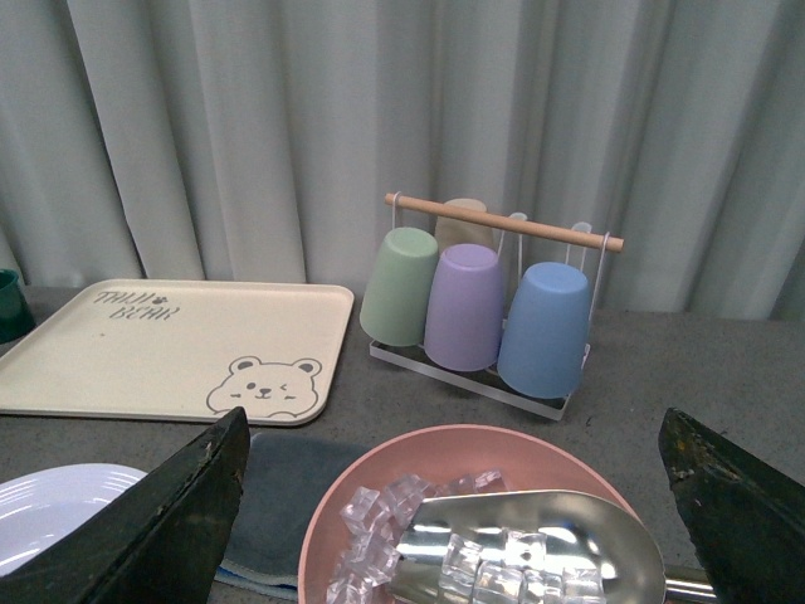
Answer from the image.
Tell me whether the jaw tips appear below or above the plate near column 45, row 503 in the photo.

Above.

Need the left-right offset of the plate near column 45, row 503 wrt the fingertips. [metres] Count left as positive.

+0.291

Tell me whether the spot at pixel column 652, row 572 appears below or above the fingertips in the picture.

Below.

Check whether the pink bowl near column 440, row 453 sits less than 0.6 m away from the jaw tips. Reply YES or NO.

YES.

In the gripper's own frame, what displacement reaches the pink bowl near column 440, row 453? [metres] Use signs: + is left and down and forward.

-0.018, +0.201, +0.184

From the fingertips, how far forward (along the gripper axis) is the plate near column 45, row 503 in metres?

0.185

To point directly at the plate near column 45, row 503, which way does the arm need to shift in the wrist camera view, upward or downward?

down

